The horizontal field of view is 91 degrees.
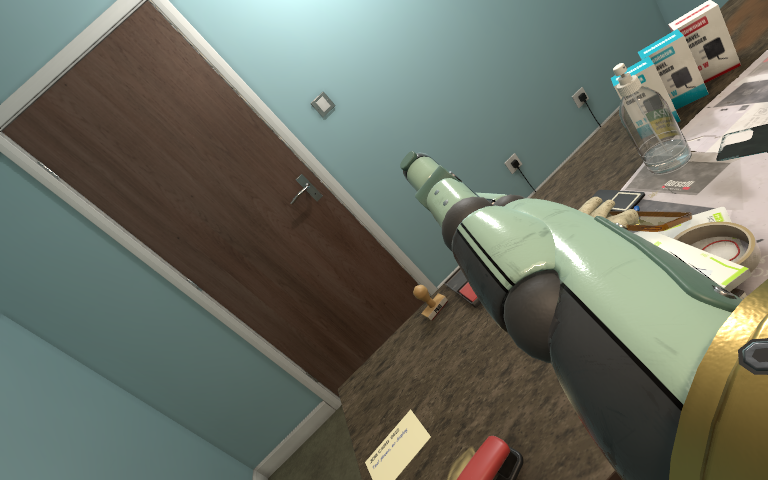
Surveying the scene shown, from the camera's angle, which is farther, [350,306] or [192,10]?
[350,306]

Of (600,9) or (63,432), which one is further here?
(600,9)

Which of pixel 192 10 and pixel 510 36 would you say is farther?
pixel 510 36

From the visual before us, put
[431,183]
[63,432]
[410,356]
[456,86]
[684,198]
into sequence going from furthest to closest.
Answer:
[456,86], [63,432], [410,356], [684,198], [431,183]

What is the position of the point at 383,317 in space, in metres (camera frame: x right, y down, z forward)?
(-0.003, 0.438, 2.146)

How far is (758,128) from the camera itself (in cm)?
61.3

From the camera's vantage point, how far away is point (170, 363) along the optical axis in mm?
1878

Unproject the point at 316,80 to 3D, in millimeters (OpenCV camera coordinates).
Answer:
(-316, -747, 1780)

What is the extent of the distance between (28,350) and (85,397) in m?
0.303

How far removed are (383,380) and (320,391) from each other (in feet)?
4.822

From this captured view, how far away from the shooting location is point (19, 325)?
65.47 inches

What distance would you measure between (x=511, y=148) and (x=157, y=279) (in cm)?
194.2

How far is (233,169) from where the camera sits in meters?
1.767

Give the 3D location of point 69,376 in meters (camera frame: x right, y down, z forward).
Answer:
(-1.377, 0.598, 1.664)

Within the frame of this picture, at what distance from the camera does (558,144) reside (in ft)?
7.255

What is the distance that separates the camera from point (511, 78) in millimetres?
2043

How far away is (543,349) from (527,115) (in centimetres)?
229.7

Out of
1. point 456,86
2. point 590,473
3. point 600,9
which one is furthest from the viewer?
point 600,9

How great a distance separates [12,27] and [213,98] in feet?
2.374

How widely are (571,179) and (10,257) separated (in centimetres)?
214.5

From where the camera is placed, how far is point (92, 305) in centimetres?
172.7

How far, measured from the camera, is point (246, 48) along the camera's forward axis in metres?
1.673

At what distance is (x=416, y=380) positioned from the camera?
73.5 centimetres
